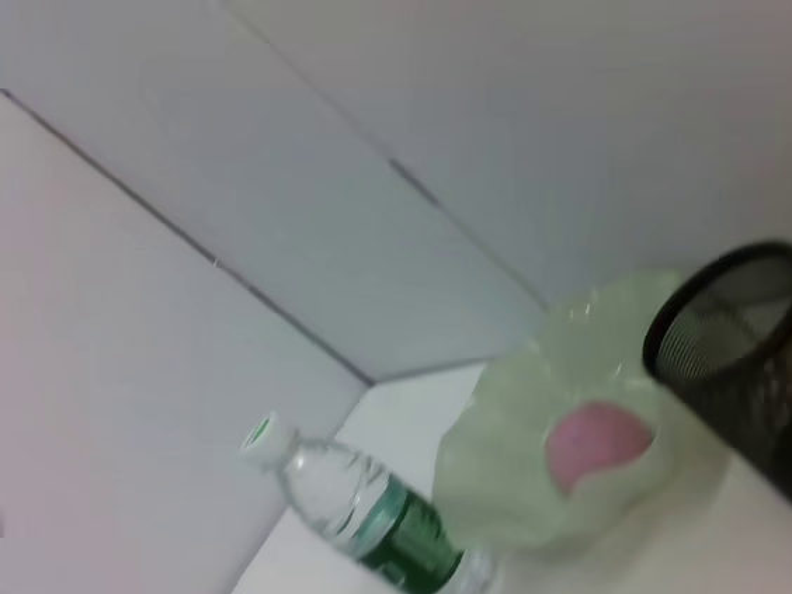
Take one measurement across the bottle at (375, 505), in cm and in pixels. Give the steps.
True span ≈ 5.4 cm
Endpoints: (340, 550), (397, 478)
Span in the image = √((397 - 340)² + (550 - 478)²) = 92 px
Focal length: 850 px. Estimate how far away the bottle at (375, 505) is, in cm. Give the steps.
Distance from the camera = focal length · true span / span in the image = 850 · 5.4 / 92 = 49.9 cm
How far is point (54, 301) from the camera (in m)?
0.839
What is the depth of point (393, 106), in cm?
55.5
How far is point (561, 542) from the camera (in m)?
0.520
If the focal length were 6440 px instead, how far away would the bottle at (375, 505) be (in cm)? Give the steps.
Distance from the camera = focal length · true span / span in the image = 6440 · 5.4 / 92 = 378.0 cm
